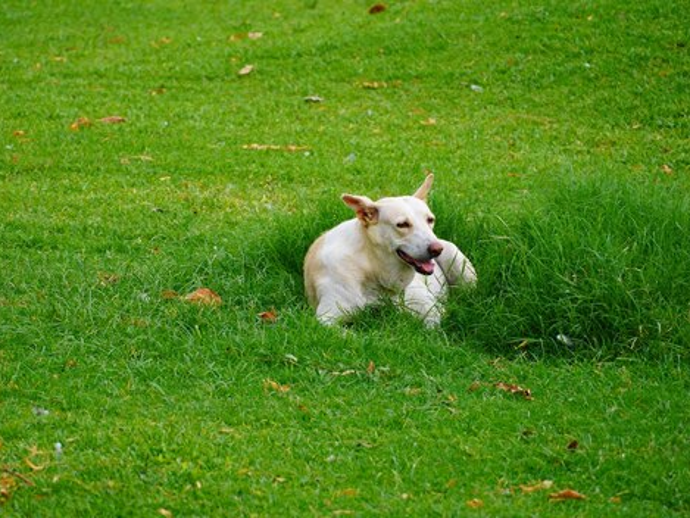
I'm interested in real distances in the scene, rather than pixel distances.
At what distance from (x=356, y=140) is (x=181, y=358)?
37.8 ft

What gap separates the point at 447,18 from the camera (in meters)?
31.7

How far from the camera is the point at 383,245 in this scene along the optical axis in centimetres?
1463

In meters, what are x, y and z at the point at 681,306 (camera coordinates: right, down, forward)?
(2.07, 0.29, 13.86)

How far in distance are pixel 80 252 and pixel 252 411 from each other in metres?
5.82

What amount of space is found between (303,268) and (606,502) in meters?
6.00

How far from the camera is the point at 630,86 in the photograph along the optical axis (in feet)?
88.6

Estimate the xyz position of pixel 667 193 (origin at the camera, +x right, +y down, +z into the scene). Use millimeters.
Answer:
(2346, -477, 16384)

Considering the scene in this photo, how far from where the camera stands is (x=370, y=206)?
14.6m

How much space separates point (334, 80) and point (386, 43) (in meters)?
1.80

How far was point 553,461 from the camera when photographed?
1097 cm

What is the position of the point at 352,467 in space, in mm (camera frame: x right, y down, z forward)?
(35, 1002, 10807)

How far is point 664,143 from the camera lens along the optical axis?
24340mm

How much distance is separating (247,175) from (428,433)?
11.0 meters

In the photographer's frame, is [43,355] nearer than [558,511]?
No

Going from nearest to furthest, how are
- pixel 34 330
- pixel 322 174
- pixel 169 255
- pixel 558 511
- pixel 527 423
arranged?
pixel 558 511
pixel 527 423
pixel 34 330
pixel 169 255
pixel 322 174

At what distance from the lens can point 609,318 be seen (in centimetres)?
1377

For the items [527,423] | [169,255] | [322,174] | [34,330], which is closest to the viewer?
[527,423]

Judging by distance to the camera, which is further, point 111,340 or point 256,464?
point 111,340

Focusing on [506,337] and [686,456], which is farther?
[506,337]

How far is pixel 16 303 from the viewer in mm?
14951

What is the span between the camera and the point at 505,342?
46.1 ft

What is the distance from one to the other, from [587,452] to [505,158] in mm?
12609
